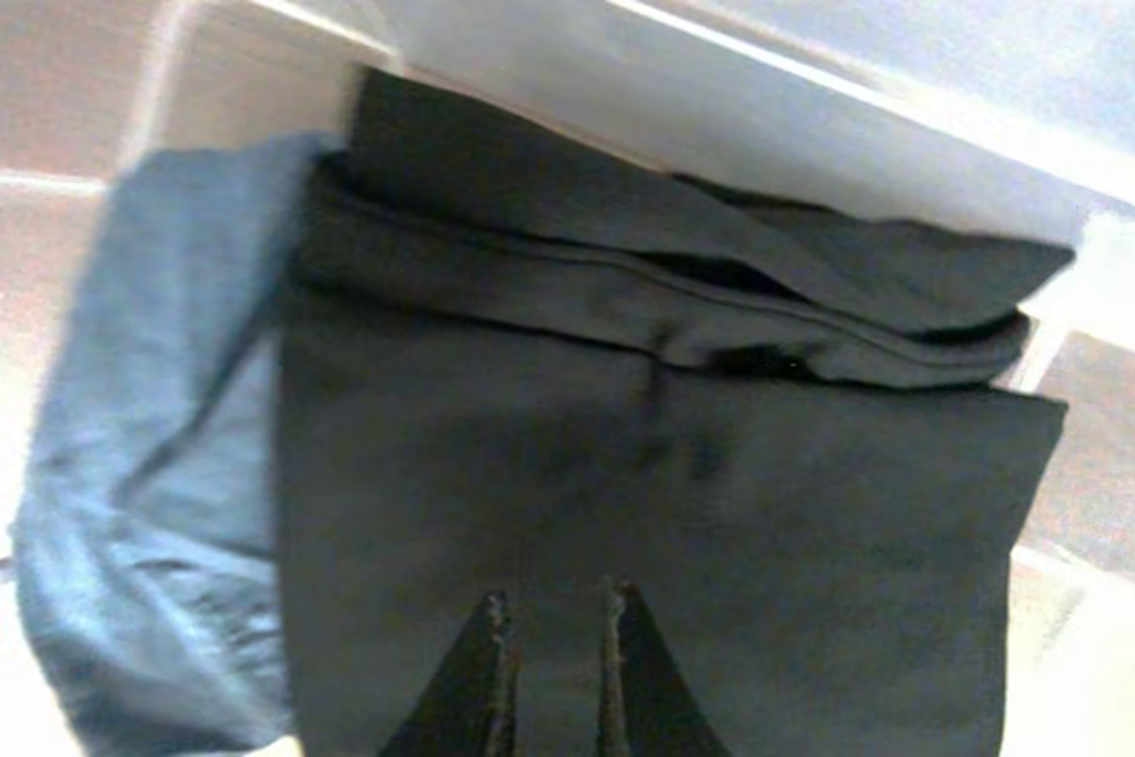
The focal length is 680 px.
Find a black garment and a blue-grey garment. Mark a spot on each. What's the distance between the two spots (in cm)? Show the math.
Black garment: at (637, 371), depth: about 16.2 cm
Blue-grey garment: at (143, 526), depth: about 17.9 cm
Difference across the image: about 13.4 cm
Depth difference = 17.9 - 16.2 = 1.7 cm
Distance = sqrt(difference across the image^2 + depth difference^2) = sqrt(13.4^2 + 1.7^2) = 13.5 cm
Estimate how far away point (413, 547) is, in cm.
16.8
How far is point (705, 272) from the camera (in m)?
0.16
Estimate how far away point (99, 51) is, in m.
0.23
